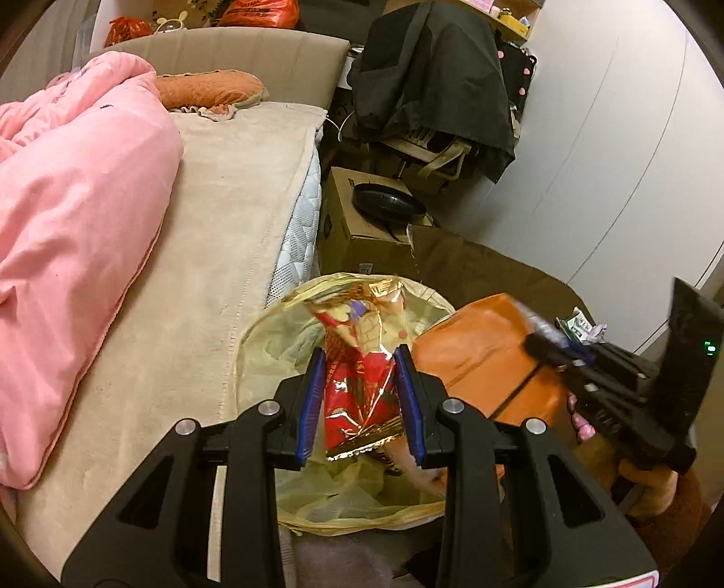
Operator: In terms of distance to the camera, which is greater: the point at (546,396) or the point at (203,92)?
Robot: the point at (203,92)
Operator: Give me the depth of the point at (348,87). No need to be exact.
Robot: ~972 mm
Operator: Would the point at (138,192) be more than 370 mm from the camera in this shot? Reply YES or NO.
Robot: NO
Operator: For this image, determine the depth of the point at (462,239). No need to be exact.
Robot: ~460 mm
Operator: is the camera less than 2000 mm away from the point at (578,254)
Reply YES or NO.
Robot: YES
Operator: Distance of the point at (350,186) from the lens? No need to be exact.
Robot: ~928 mm
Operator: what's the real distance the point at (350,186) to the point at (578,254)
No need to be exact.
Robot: ~884 mm
